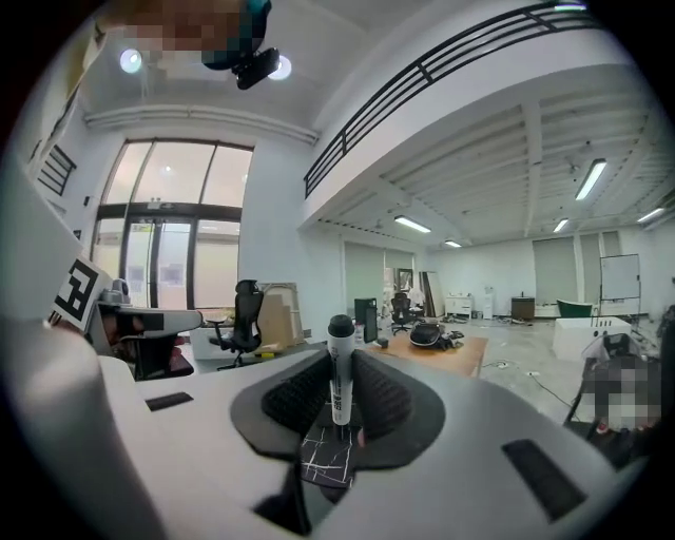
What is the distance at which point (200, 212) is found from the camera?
2.645 m

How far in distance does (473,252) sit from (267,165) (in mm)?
6938

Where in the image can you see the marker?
(341, 385)

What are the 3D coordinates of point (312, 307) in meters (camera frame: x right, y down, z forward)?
(-0.635, 0.838, 3.624)

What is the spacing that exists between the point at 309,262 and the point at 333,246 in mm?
802

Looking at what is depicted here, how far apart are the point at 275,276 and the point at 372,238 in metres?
3.078

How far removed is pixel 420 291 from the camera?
5684mm

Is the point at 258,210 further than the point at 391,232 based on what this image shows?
No

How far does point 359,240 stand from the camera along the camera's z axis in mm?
4533

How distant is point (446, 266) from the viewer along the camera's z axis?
5567 mm

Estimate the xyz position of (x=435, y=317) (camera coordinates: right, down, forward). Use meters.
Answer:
(3.700, 1.815, 5.553)

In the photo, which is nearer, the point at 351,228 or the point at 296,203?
the point at 296,203

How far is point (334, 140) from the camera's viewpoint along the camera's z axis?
2.430 meters

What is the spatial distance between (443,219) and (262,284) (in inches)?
170.68

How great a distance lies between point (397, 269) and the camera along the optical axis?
552.4 centimetres

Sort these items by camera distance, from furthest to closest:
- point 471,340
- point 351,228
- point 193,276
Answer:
point 351,228 > point 193,276 > point 471,340

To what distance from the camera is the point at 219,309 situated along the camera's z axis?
9.236 feet

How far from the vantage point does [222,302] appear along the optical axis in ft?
9.404
